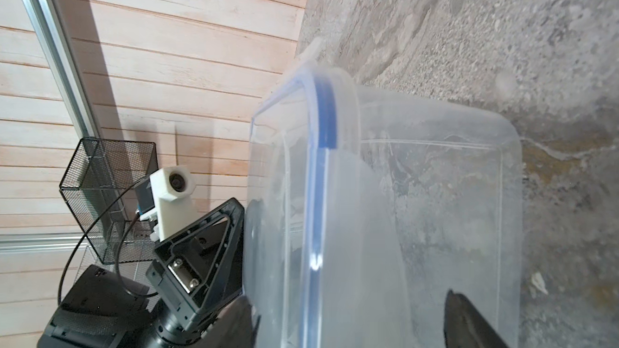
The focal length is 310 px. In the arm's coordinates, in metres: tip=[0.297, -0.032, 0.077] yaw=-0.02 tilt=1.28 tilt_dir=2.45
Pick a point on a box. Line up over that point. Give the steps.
Box: at (454, 199)
Spot straight below the gripper: (525, 291)
Gap right in the picture ≈ -0.038 m
Gap up in the picture ≈ 0.032 m
Picture right, in the arm's axes = (cos(yaw), sin(yaw)) = (cos(-0.02), sin(-0.02)) = (1.000, -0.020)
Picture up, in the arm's axes = (-sin(yaw), cos(yaw)) = (0.020, 1.000)
Move = gap right × picture right + gap up × picture up = -0.038 × (1.000, -0.020) + 0.032 × (0.020, 1.000) = (-0.037, 0.033) m
Goal = tip + move = (0.297, -0.032) + (-0.037, 0.033) = (0.260, 0.001) m
Distance to move = √((-0.037)² + 0.033²) = 0.050 m
Lined up before the move (within 0.02 m)? 0.050 ≥ 0.02, so no
